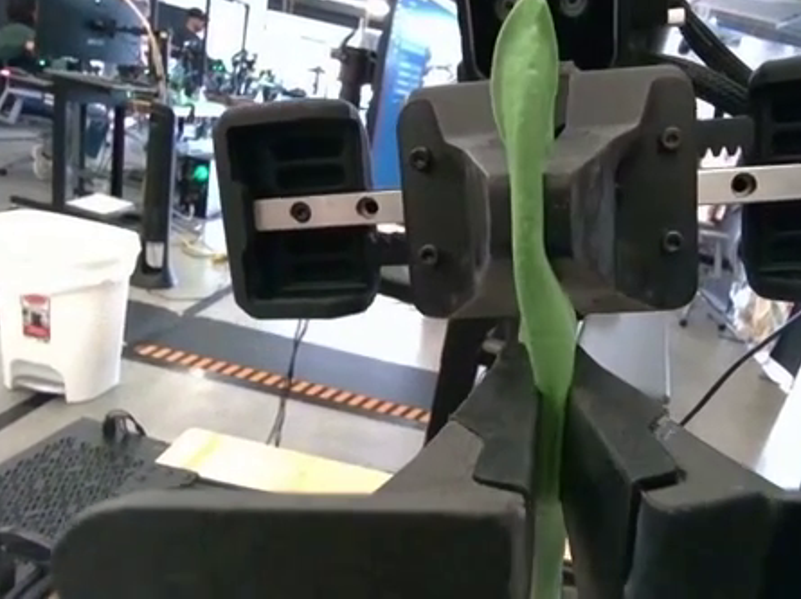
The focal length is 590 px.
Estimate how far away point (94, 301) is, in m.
1.998
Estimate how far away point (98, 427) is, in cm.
113.6
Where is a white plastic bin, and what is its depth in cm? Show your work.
Location: (54, 303)
Opposite edges: (36, 391), (64, 215)
Apparent size = sqrt((64 - 36)^2 + (391 - 215)^2) = 178 px
Actual size ≈ 63.8 cm
Depth = focal length * actual size / apparent size = 590 * 63.8 / 178 = 211.5 cm
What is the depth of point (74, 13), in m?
3.308
